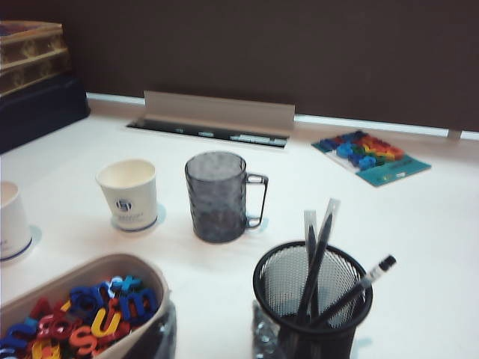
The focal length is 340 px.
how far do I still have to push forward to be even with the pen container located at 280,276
153 mm
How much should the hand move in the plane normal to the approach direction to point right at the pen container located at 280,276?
right by 38 mm; down by 153 mm
